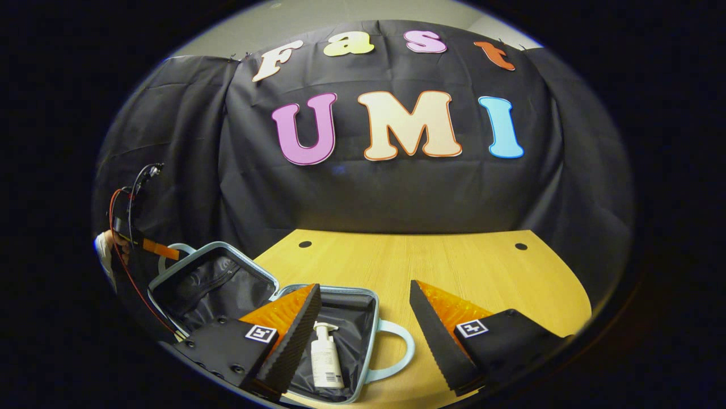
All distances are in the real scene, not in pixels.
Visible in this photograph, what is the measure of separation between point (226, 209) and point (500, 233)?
1.428 metres

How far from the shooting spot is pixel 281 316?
0.287ft

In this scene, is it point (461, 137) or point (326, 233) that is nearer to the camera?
point (461, 137)

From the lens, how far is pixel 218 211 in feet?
2.553

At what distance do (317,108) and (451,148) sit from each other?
54.3 cm

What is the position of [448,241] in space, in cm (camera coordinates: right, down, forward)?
(33.9, 14.3, 64.8)

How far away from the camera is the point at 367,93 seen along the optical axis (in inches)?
22.20

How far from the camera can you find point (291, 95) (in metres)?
0.606

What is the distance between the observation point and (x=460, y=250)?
1.883 feet

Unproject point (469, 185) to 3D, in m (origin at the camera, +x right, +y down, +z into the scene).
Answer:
(0.418, -0.105, 0.616)

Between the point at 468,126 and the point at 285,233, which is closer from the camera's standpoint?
the point at 468,126

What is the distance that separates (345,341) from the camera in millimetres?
258

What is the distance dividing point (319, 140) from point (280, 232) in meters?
0.541

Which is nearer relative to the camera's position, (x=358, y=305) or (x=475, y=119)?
(x=358, y=305)

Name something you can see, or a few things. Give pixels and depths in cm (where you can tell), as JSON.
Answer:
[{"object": "suitcase", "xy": [340, 289], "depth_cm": 37.3}, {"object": "bottle", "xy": [325, 358]}, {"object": "table", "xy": [442, 261], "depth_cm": 52.9}]

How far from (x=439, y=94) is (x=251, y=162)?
902 mm

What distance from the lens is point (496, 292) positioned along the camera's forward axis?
34.2 cm

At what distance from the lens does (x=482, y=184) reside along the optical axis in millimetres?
602
